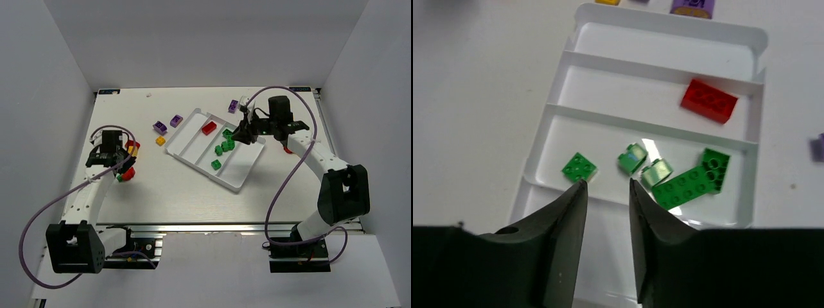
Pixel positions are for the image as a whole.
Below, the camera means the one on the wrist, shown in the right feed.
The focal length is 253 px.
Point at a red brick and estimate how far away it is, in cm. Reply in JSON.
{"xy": [709, 101], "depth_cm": 32.5}
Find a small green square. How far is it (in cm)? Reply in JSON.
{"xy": [579, 167], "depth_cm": 30.7}
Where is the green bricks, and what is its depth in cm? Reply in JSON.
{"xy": [686, 186], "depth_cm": 28.8}
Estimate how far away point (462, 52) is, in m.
0.385
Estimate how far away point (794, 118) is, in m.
0.333
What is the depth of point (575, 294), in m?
0.292
